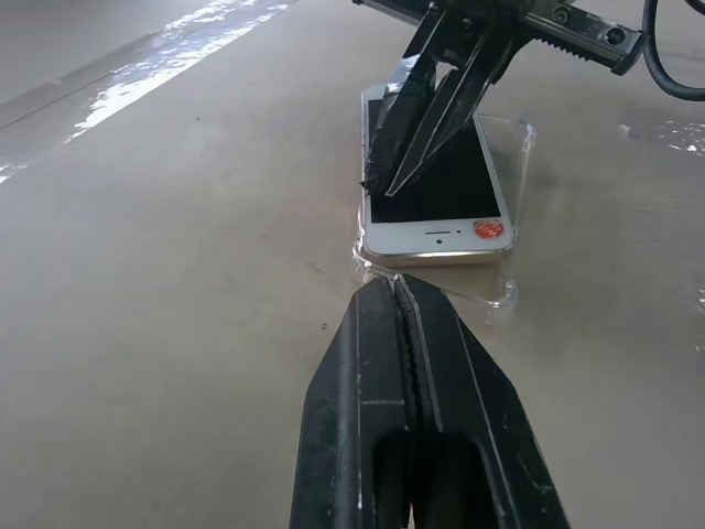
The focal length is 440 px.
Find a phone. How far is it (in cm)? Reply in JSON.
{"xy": [436, 225], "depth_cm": 16.8}
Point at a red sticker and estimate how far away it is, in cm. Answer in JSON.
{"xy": [486, 228], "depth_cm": 16.6}
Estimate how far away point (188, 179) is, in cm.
19.8
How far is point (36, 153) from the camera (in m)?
0.21
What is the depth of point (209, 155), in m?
0.21
